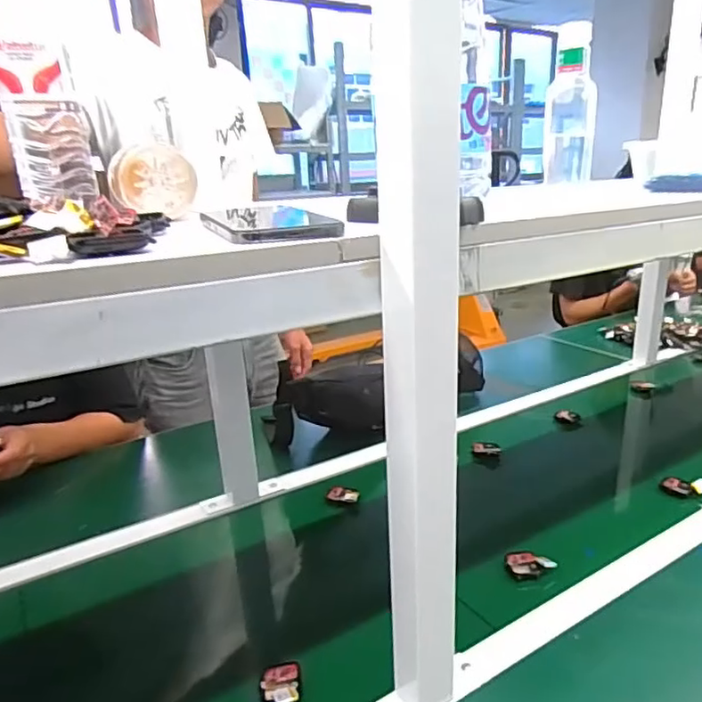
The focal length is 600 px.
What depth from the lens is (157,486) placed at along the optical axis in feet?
3.862

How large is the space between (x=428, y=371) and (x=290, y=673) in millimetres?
346

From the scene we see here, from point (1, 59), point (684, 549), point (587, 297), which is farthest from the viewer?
point (587, 297)

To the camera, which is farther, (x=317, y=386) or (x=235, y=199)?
(x=235, y=199)

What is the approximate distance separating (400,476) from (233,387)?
1.348 ft

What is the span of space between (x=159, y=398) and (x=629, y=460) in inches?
40.51

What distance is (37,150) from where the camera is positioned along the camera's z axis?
568 mm

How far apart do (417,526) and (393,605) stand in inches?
4.03

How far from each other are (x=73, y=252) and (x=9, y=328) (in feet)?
0.193

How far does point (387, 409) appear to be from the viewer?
44.9cm

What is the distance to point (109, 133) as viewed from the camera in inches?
38.07

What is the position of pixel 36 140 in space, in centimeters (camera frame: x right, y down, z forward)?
(-27.4, -18.4, 56.5)

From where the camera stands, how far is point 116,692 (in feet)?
2.698

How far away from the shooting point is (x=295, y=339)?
1394 millimetres

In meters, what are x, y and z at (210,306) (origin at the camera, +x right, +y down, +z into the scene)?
(-0.084, -0.027, 0.376)

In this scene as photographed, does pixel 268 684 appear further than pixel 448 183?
Yes

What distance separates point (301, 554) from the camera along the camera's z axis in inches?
58.30

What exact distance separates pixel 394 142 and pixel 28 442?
0.757 meters

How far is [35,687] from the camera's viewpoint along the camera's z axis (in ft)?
2.403

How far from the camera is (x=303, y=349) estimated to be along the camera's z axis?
4.613ft

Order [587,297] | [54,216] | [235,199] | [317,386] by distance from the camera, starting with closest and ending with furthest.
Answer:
[54,216] < [317,386] < [235,199] < [587,297]

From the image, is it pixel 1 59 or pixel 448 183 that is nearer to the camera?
pixel 448 183

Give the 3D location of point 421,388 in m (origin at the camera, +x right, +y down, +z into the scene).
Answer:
(0.050, 0.027, 0.417)
